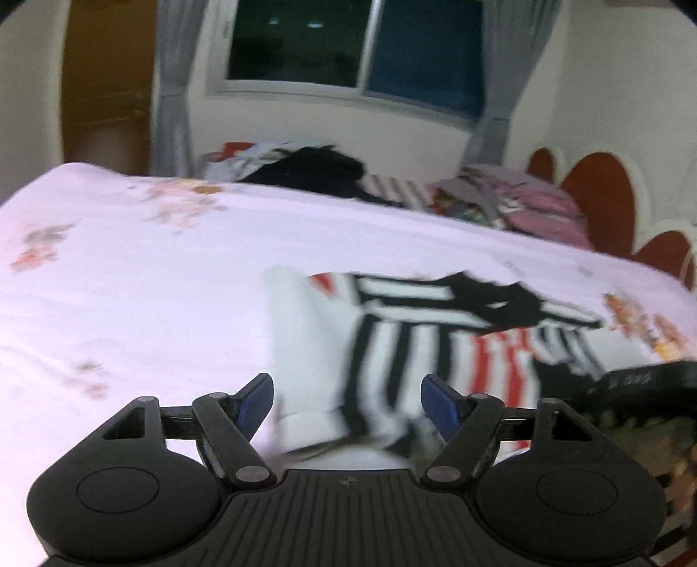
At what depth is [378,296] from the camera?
34.9cm

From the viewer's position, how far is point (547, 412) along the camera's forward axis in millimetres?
80

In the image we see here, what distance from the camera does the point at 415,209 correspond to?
1441mm

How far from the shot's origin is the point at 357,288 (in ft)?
1.142

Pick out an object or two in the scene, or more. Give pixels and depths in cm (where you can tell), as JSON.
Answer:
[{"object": "white sweater", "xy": [392, 340], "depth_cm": 29.7}, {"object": "wooden door", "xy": [105, 87]}, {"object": "curtained window", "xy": [349, 44]}]

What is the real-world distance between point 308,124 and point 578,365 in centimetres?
177.6

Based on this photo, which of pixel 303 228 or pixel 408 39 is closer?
pixel 303 228

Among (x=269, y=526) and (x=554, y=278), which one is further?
(x=554, y=278)

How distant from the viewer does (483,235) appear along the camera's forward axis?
1.838ft

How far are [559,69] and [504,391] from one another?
90.23 inches

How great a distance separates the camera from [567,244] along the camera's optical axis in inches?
39.71

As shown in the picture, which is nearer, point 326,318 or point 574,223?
point 326,318

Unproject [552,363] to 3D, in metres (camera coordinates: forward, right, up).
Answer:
(0.297, 0.218, -0.066)

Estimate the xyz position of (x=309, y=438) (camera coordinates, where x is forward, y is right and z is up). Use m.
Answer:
(0.205, -0.027, -0.091)

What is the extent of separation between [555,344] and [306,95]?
5.848 ft

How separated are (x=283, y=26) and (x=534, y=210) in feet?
5.362

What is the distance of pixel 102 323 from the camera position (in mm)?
242

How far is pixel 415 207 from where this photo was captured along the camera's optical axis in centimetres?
145.4
